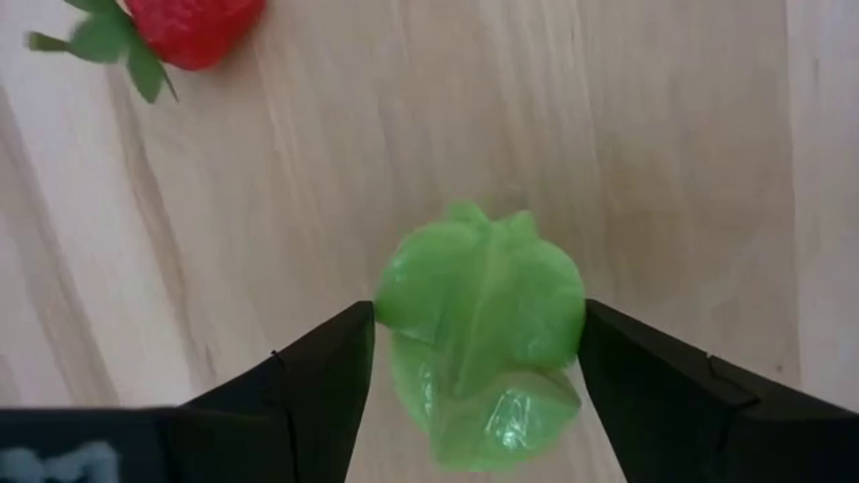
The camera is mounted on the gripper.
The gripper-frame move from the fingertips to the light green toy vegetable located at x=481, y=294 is 0 centimeters to the right, 1 centimeter up and 1 centimeter back.
